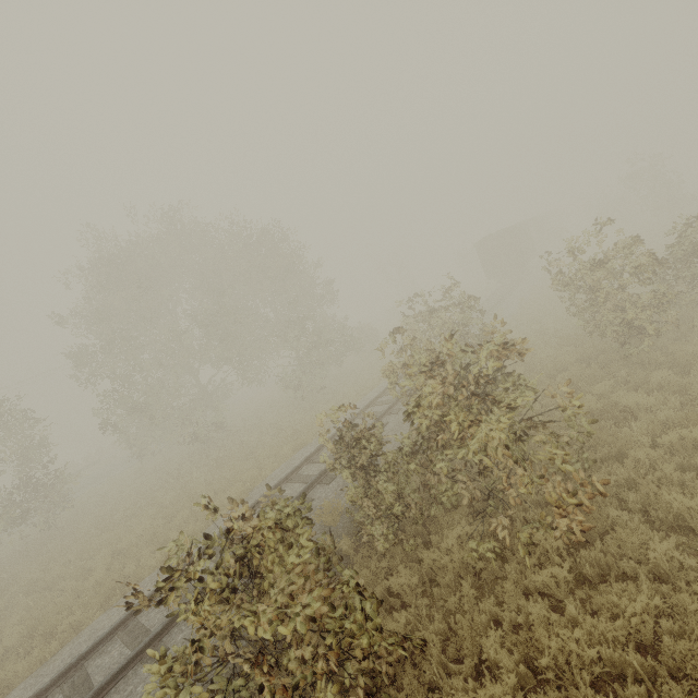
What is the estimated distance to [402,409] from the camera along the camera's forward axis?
13.3 metres

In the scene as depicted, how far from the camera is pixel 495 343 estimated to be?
641 cm

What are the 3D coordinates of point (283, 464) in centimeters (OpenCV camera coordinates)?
(-258, 450, 1365)

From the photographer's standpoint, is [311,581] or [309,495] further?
[309,495]

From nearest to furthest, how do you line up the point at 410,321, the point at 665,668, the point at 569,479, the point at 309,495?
the point at 665,668, the point at 569,479, the point at 309,495, the point at 410,321

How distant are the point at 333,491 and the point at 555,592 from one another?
18.9 feet

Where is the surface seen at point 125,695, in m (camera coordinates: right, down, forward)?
(-3.78, 5.88, 5.92)

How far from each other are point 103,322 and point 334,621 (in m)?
18.6

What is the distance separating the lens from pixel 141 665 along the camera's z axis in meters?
6.42

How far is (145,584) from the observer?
9367mm

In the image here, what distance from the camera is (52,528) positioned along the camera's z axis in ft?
61.6

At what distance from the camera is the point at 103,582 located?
10734mm

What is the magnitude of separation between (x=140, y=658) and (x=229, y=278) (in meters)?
19.3

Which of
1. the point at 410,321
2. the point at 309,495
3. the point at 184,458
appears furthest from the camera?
the point at 184,458

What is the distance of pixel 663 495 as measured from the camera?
18.1 feet

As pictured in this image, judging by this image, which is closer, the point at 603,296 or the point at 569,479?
the point at 569,479

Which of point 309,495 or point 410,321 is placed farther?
point 410,321

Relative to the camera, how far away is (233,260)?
21578 millimetres

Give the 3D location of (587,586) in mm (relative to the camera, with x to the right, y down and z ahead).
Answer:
(3483, 3467, 5102)

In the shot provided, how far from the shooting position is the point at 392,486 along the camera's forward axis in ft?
21.9

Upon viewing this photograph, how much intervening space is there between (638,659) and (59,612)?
13552 millimetres
